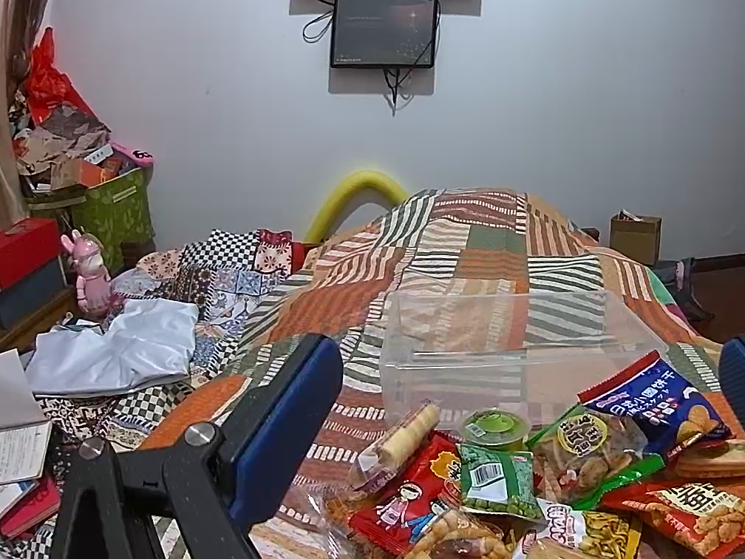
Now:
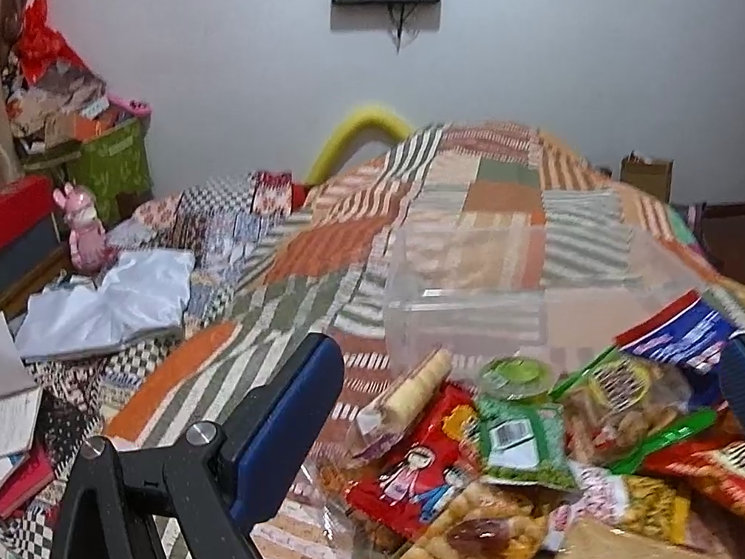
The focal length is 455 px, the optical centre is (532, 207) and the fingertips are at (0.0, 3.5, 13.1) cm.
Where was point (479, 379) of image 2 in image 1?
[462, 430]
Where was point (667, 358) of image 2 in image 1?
[623, 411]
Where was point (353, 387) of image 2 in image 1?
[354, 435]
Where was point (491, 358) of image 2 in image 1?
[474, 411]
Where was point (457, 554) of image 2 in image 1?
out of view
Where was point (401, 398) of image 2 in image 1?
[395, 442]
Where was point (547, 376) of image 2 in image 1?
[520, 427]
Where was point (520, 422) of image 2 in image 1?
[495, 464]
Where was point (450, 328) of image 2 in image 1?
[439, 386]
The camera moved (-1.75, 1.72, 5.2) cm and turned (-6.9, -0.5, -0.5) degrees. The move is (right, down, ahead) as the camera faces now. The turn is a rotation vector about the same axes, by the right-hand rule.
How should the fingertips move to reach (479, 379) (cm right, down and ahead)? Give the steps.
In image 1: (462, 430)
Lens distortion: too large to triangulate
Depth by eye ≈ 29.1 cm
Right of the camera ≈ -3.6 cm
Down from the camera ≈ 11.6 cm
Offset = (right, down, depth) − fingertips = (-3.6, 11.6, 29.1) − (0.0, 3.5, 13.1) = (-3.6, 8.1, 16.0) cm
Between the fingers? no
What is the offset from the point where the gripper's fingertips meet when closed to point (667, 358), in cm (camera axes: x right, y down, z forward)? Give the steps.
In image 1: (623, 411)
Lens distortion: large, but it has little effect on this depth
With the camera's turn undone = (623, 411) rotated by (6.9, 0.5, 0.5) degrees = (621, 349)
Shift in x = 621 − 667 = -46 px
Pixels from centre = 621 − 532 = 89 px
Depth = (focal length × move right − pixels from centre × move ahead) / shift = (455 × (-1.75) − 89 × 5.2) / (-46) = (-796.25 − 462.8) / (-46) = -1259.05 / (-46) = 27.4 cm
Right of the camera ≈ 8.7 cm
Down from the camera ≈ 9.7 cm
Offset = (right, down, depth) − fingertips = (8.7, 9.7, 27.4) − (0.0, 3.5, 13.1) = (8.7, 6.2, 14.3) cm
Between the fingers? no
